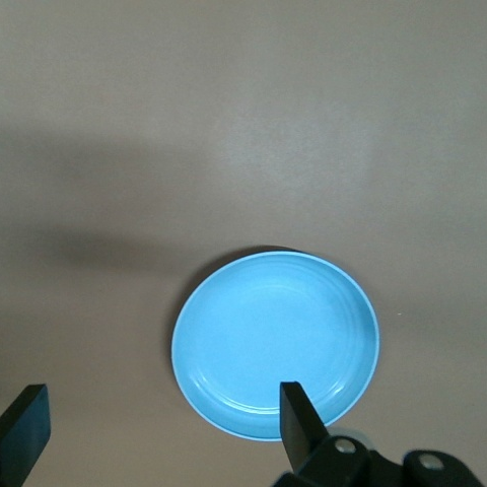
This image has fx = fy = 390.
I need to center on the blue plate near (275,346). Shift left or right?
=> right
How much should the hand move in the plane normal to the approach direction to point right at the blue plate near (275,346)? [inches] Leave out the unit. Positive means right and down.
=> [4, 3]
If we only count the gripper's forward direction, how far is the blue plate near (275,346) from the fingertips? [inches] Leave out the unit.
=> 9
